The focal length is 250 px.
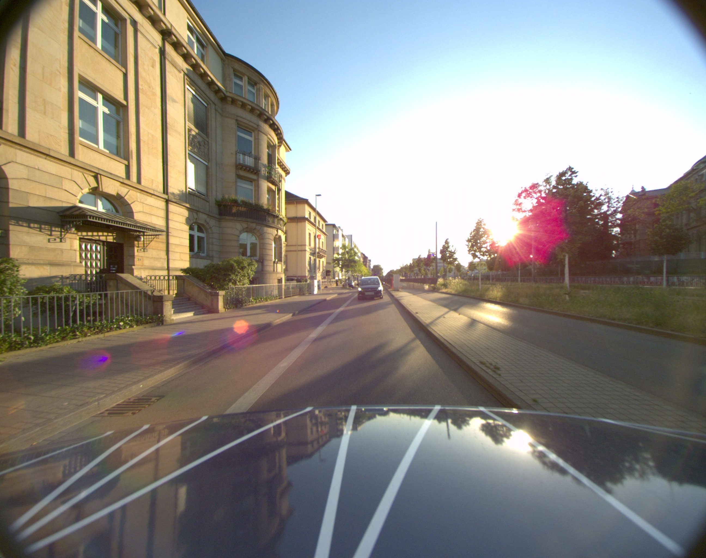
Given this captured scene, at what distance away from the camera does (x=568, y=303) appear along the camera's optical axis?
1139 cm

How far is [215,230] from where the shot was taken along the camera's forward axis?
15.8 m

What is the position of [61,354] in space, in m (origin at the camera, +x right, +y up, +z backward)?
(-6.10, -1.51, -5.16)

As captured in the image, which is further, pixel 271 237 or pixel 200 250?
pixel 271 237

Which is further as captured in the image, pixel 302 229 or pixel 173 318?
pixel 302 229

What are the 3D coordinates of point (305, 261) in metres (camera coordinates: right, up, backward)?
(-6.95, 2.91, -35.26)

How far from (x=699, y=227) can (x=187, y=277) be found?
75766 mm

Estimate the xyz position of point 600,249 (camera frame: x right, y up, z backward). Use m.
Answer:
(44.27, 5.71, -44.49)

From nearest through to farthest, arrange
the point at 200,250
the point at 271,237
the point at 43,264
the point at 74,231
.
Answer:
1. the point at 43,264
2. the point at 74,231
3. the point at 200,250
4. the point at 271,237

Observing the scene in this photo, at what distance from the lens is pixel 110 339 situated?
6.20 metres

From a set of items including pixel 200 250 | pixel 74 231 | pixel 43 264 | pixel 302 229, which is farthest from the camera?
pixel 302 229

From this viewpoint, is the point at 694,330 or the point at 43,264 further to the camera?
the point at 43,264

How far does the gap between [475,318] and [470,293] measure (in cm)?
1163

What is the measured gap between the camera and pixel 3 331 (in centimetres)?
531

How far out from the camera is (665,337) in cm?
556

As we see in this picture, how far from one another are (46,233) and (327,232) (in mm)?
49062

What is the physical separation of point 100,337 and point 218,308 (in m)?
4.41

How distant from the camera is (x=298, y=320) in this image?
406 inches

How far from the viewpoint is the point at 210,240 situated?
15.5 meters

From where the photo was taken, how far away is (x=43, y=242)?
7.73 m

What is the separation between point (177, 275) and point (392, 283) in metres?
21.8

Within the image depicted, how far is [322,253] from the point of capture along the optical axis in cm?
4027

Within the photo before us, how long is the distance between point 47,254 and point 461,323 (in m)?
13.3
